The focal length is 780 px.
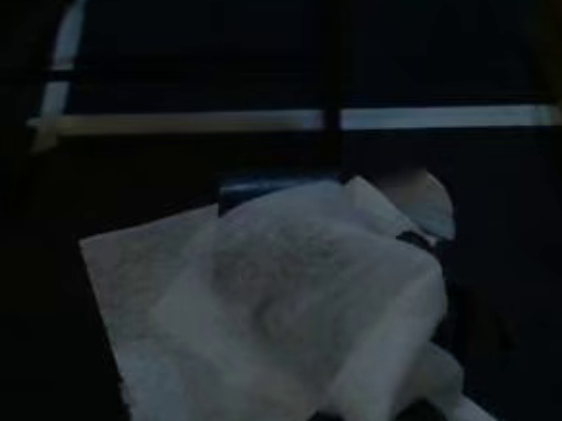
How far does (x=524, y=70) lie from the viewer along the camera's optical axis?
3.452 feet

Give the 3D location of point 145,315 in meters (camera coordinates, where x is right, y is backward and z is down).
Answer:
(-0.026, -0.148, 0.020)

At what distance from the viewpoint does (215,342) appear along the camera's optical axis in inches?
5.00

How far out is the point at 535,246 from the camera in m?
0.874

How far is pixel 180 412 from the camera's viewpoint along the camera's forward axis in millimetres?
124

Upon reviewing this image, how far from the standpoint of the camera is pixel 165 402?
0.128 m

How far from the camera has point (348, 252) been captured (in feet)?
0.390

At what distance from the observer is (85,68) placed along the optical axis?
109.8 centimetres

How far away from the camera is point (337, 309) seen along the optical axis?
111mm

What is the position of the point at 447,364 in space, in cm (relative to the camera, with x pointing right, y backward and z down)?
(2.3, -10.7, 2.2)

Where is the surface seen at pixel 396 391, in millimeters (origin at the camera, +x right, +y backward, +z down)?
(14, -93, 22)

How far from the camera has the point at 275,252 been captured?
0.128 metres

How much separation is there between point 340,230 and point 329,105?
2.502ft
